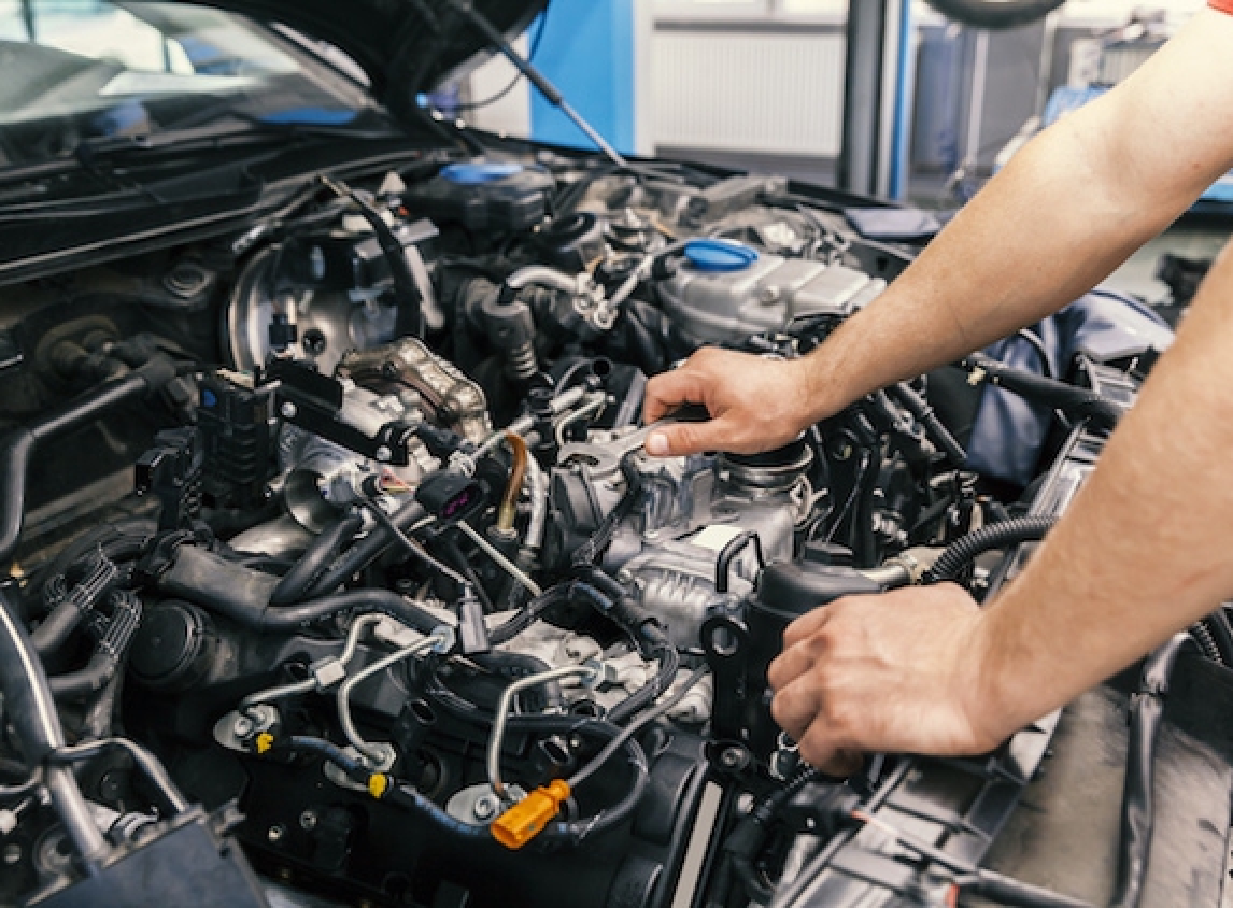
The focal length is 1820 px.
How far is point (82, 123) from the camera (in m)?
1.522
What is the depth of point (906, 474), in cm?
146.1
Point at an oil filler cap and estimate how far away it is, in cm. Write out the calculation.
Location: (719, 254)
Endpoints: (685, 252), (756, 257)
Size in the image = √((756 - 685)² + (257 - 252)²) = 71 px
Physical size ≈ 6.1 cm
Depth = focal length · physical size / size in the image = 1820 · 6.1 / 71 = 156.4 cm
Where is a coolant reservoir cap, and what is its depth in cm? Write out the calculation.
Location: (478, 171)
Endpoints: (442, 175), (521, 168)
Size in the image = √((521 - 442)² + (175 - 168)²) = 79 px
Physical size ≈ 7.4 cm
Depth = focal length · physical size / size in the image = 1820 · 7.4 / 79 = 170.5 cm
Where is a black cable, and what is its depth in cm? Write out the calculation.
Location: (1046, 390)
Endpoints: (962, 360), (1122, 416)
Size in the image = √((1122 - 962)² + (416 - 360)²) = 170 px
Physical size ≈ 12.4 cm
Depth = focal length · physical size / size in the image = 1820 · 12.4 / 170 = 132.8 cm
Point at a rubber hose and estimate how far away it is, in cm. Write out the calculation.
Location: (259, 586)
Endpoints: (160, 579), (440, 622)
Size in the image = √((440 - 160)² + (622 - 579)²) = 283 px
Physical size ≈ 18.4 cm
Depth = focal length · physical size / size in the image = 1820 · 18.4 / 283 = 118.3 cm
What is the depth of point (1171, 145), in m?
1.160
